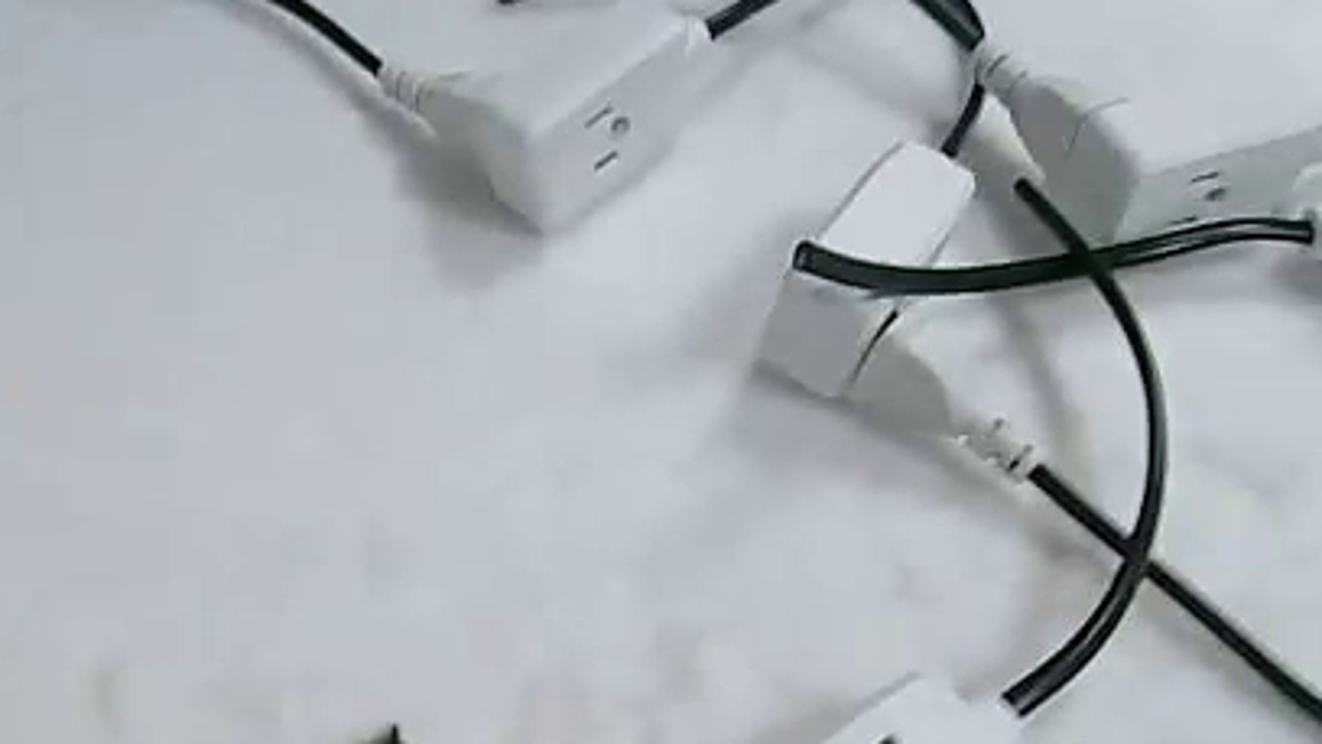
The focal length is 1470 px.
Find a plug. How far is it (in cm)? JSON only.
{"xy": [566, 125], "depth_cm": 27.8}
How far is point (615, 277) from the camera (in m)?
0.284
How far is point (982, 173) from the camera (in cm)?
28.7
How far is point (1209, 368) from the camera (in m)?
0.261
